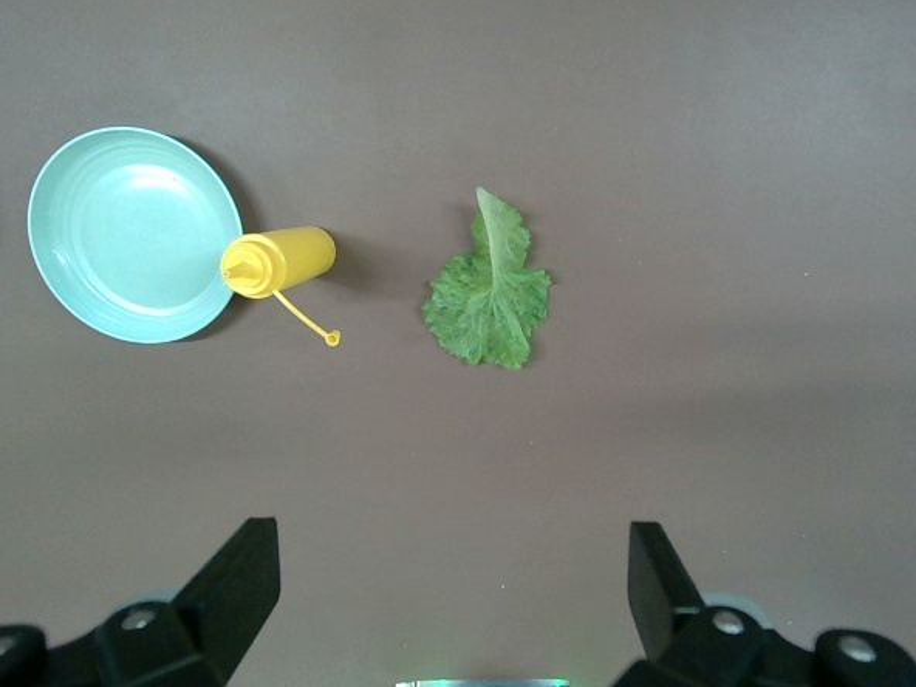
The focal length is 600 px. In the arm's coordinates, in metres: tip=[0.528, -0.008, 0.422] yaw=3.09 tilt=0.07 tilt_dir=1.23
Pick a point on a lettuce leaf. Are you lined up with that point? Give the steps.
Lettuce leaf: pixel (483, 311)
Spot straight below the gripper: (491, 303)
Error right in the image ≈ -0.008 m
Error up in the image ≈ -0.008 m
Image right, in the arm's axes = (cos(yaw), sin(yaw)) = (cos(3.09), sin(3.09)) = (-0.999, 0.052)
Image up, in the arm's axes = (-sin(yaw), cos(yaw)) = (-0.052, -0.999)
Move = error right · image right + error up · image up = -0.008 · (-0.999, 0.052) + (-0.008) · (-0.052, -0.999) = (0.008, 0.008) m
Goal = tip + move = (0.528, -0.008) + (0.008, 0.008) = (0.536, 0.000) m
Distance to move = √(0.008² + 0.008²) = 0.011 m
Lined up (within 0.02 m)? 0.011 < 0.02, so yes
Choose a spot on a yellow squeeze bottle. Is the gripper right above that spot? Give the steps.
Yellow squeeze bottle: pixel (263, 265)
Spot straight below the gripper: (491, 303)
Error right in the image ≈ -0.160 m
Error up in the image ≈ 0.050 m
Image right, in the arm's axes = (cos(yaw), sin(yaw)) = (cos(3.09), sin(3.09)) = (-0.999, 0.052)
Image up, in the arm's axes = (-sin(yaw), cos(yaw)) = (-0.052, -0.999)
Move = error right · image right + error up · image up = -0.160 · (-0.999, 0.052) + 0.050 · (-0.052, -0.999) = (0.157, -0.058) m
Goal = tip + move = (0.528, -0.008) + (0.157, -0.058) = (0.685, -0.066) m
Distance to move = √(0.157² + (-0.058)²) = 0.167 m
Lined up (within 0.02 m)? 0.167 ≥ 0.02, so no
